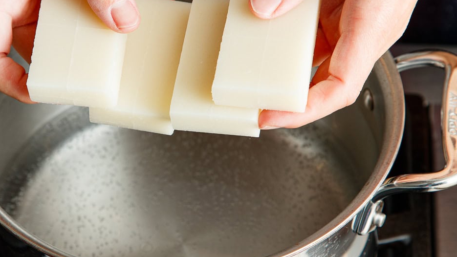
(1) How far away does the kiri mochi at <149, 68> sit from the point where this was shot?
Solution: Around 0.47 meters.
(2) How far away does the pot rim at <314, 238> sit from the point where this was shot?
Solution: Around 0.40 meters.
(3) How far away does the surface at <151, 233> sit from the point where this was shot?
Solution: Around 0.54 meters.
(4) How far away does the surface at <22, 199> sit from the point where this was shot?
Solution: Around 0.57 meters.
